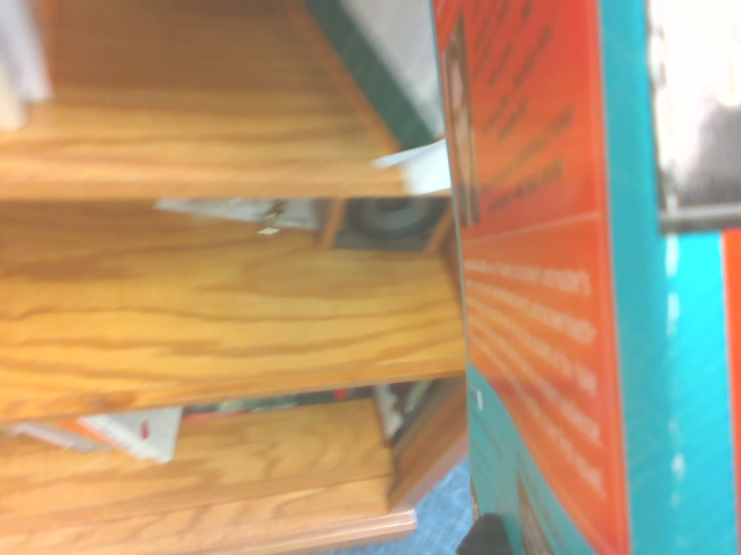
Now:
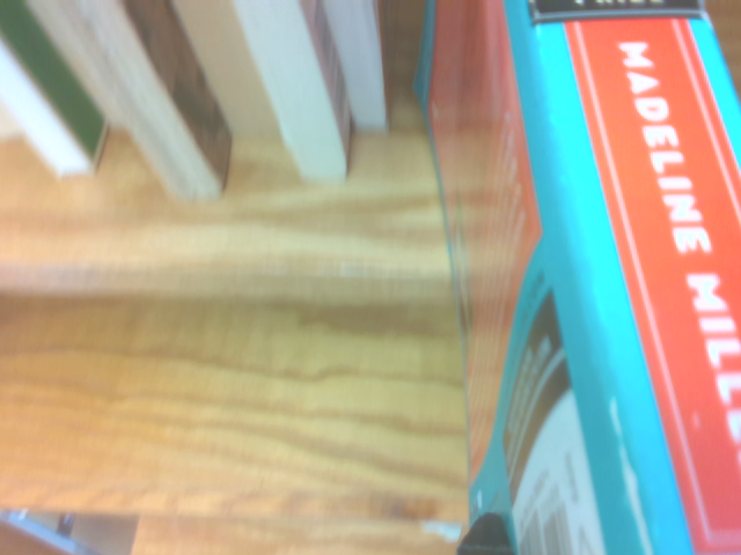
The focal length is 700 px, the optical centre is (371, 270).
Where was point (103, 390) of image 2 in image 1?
out of view
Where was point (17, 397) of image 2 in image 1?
out of view
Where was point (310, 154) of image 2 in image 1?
[5, 104]
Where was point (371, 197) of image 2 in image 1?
[48, 131]
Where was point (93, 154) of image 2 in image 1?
out of view
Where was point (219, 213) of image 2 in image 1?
out of view
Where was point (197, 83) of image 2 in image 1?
out of view
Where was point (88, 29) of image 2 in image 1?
out of view
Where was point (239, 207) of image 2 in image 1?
out of view
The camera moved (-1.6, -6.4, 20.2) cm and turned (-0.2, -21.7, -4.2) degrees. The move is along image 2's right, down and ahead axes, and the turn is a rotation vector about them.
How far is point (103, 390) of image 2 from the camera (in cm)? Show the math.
In image 1: out of view, so can't triangulate
Depth ≈ 58.0 cm
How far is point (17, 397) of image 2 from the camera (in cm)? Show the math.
In image 1: out of view, so can't triangulate
Depth ≈ 57.8 cm
